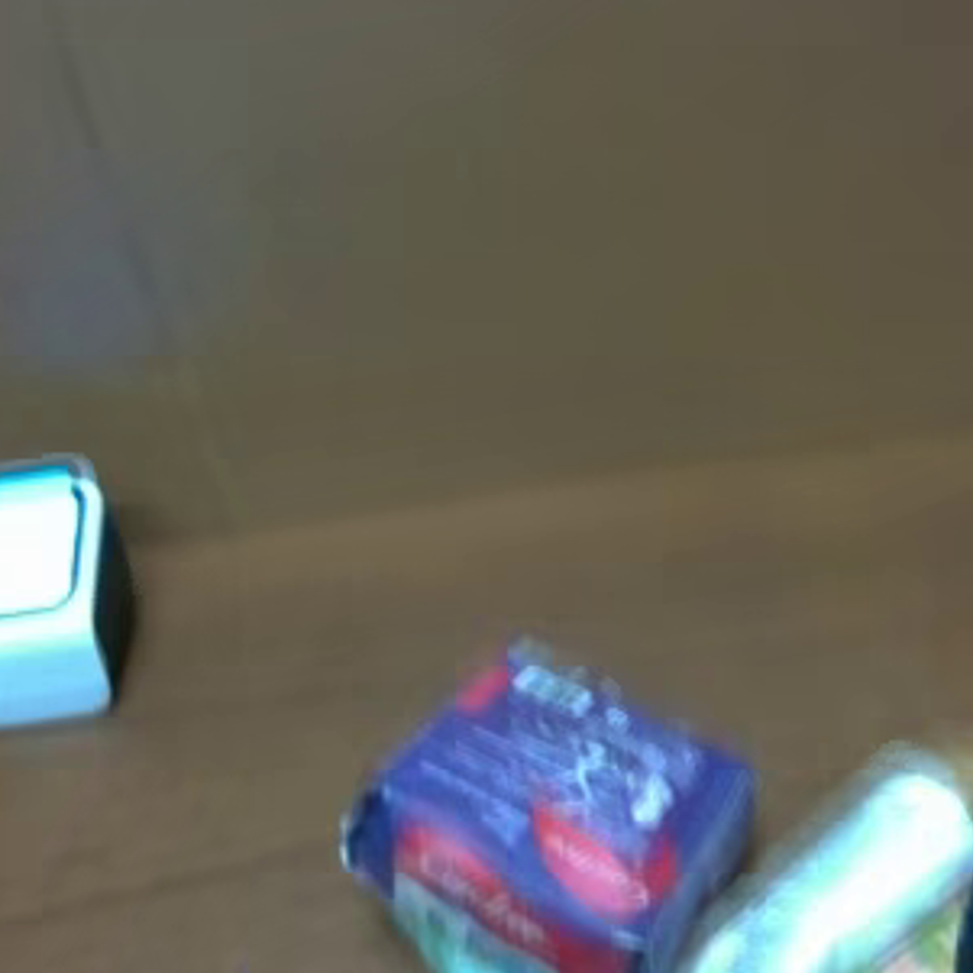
> Listing the white barcode scanner and the purple-and-red Carefree pack by position from left to right, someone accidentally reversed the order. Which ended up last, the white barcode scanner or the purple-and-red Carefree pack?
the white barcode scanner
> Is it wrong to say the purple-and-red Carefree pack isn't to the right of the white barcode scanner?
yes
> A laser rangefinder at the camera fires one pulse that strikes both the white barcode scanner and the purple-and-red Carefree pack. Does the reflection off the white barcode scanner come back earlier?
no
> By the rule that equal-sized things look smaller with distance, which of two equal-sized objects at these positions would seem smallest, the purple-and-red Carefree pack or the white barcode scanner?
the white barcode scanner
